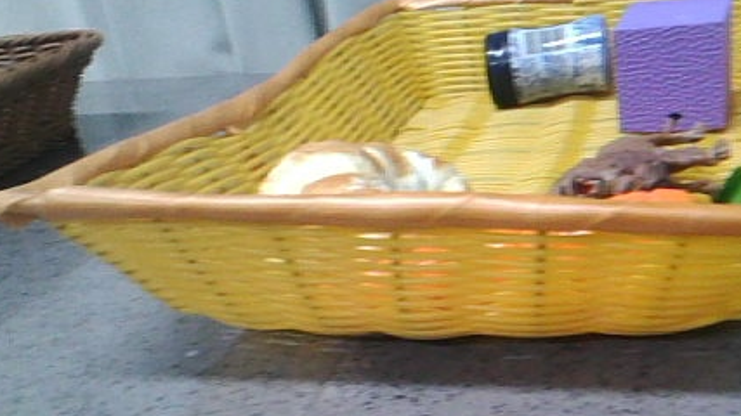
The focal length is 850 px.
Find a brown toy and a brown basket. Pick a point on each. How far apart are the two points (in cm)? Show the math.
Brown toy: pixel (636, 162), depth ~ 36.6 cm
Brown basket: pixel (11, 84), depth ~ 51.3 cm
Gap across the image ~ 35.5 cm
Depth gap = 51.3 - 36.6 = 14.7 cm
Distance = sqrt(gap across the image**2 + depth gap**2) = sqrt(35.5**2 + 14.7**2) = 38.4 cm
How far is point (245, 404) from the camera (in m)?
0.294
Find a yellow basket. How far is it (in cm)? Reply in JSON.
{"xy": [505, 260], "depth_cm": 25.9}
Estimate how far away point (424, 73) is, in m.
0.595
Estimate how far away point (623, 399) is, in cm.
27.7
